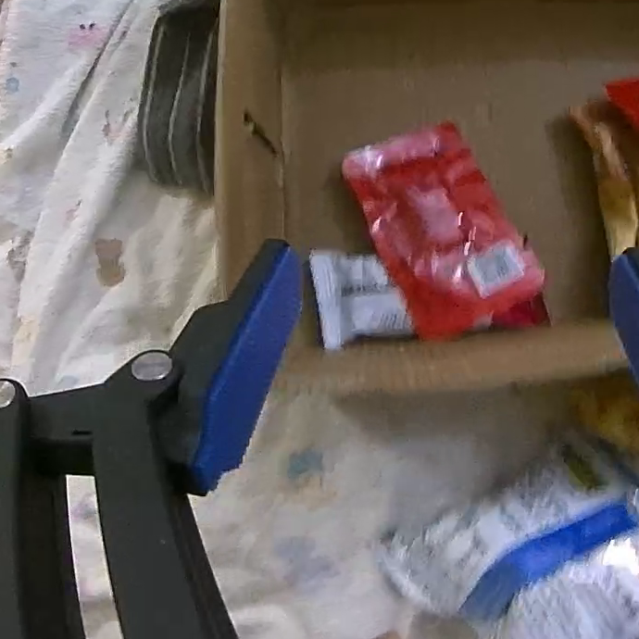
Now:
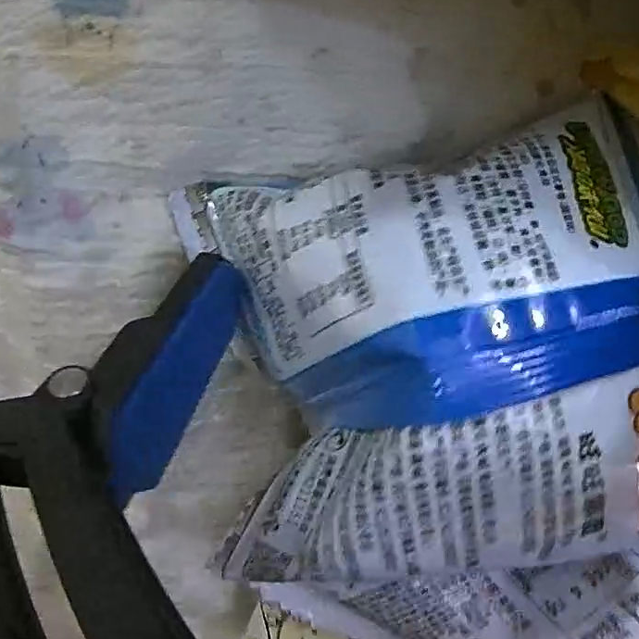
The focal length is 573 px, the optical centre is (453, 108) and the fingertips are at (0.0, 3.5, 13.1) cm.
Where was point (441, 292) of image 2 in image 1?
[516, 536]
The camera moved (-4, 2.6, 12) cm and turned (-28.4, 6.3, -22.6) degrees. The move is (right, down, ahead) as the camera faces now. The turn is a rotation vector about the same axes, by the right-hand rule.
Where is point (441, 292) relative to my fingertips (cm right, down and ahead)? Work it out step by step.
Same point in image 1: (516, 536)
Lens distortion: too large to triangulate
Estimated depth ≈ 8.7 cm
Right of the camera = (x − centre x) × depth ÷ focal length = (441 − 453) × 8.7 ÷ 573 = -0.2 cm
Down from the camera = (y − centre y) × depth ÷ focal length = (292 − 108) × 8.7 ÷ 573 = 2.8 cm
From the fingertips = (right, down, depth) − fingertips = (-0.2, 2.8, 8.7) − (0.0, 3.5, 13.1) = (-0.2, -0.7, -4.4) cm
Between the fingers? maybe
